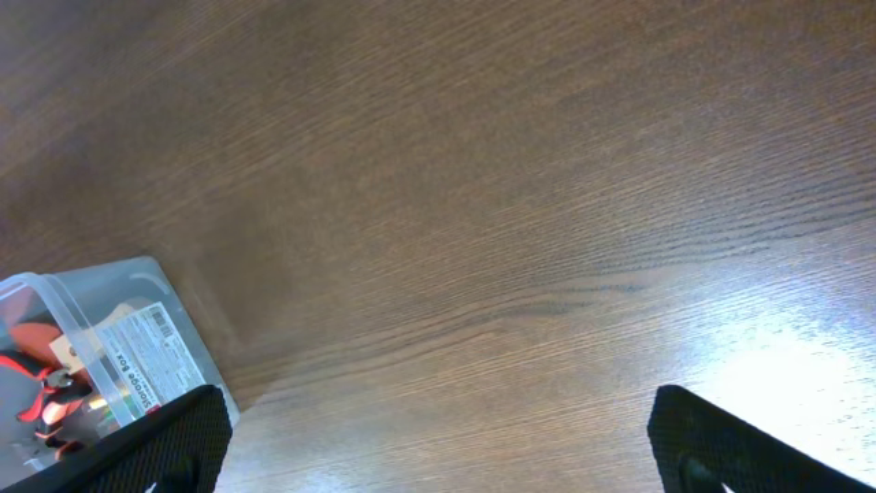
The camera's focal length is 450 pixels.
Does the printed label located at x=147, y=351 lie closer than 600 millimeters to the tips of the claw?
yes
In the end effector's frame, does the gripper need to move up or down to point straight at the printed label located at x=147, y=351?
down
